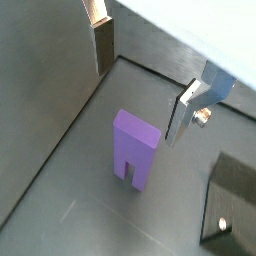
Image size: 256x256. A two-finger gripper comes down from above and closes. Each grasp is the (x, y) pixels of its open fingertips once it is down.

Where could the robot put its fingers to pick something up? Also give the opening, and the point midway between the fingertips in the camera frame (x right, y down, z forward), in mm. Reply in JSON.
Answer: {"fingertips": [[109, 132], [161, 161]], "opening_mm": 73, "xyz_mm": [12, 16, 202]}

